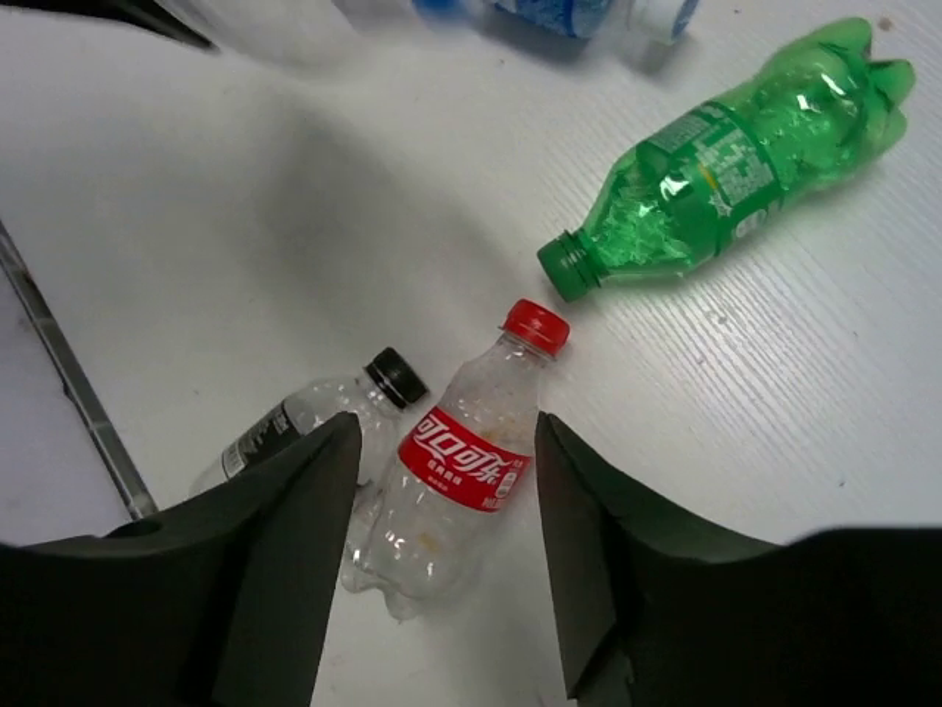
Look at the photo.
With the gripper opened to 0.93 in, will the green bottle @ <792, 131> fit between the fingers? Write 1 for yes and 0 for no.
0

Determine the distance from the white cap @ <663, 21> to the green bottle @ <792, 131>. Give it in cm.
Around 8.1 cm.

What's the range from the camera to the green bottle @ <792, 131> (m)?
Around 0.230 m.

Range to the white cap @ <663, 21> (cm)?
Around 26.0 cm.

